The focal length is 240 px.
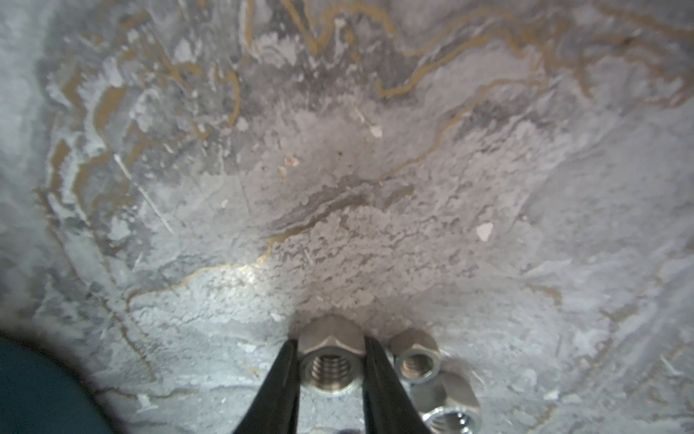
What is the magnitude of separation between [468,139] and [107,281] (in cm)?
12.5

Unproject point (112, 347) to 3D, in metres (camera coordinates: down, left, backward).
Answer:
(0.049, 0.086, -0.095)

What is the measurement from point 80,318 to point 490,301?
0.15 metres

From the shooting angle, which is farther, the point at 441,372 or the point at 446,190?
the point at 441,372

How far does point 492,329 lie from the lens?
9.1cm

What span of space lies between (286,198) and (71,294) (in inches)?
3.38

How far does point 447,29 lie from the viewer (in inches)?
2.32

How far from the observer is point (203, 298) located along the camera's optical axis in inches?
3.40

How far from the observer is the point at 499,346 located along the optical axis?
0.308 ft

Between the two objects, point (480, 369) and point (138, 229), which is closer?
point (138, 229)

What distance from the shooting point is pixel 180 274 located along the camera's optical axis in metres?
0.08

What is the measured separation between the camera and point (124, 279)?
0.275 feet

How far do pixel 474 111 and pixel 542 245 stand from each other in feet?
0.16

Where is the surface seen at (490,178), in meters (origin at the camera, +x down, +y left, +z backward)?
(-0.010, -0.046, -0.071)

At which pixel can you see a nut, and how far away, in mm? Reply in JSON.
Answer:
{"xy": [332, 332], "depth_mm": 83}

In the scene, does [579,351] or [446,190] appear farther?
[579,351]

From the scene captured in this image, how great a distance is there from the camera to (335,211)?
0.07 m

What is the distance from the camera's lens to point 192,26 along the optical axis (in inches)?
2.32
